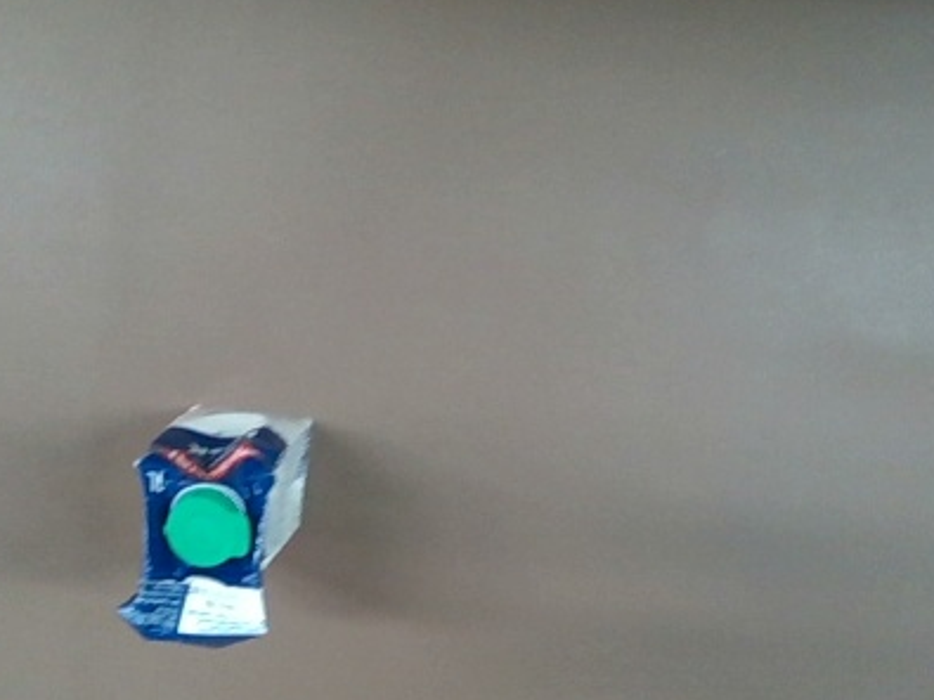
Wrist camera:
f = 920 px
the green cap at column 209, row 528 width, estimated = 3.5 cm.
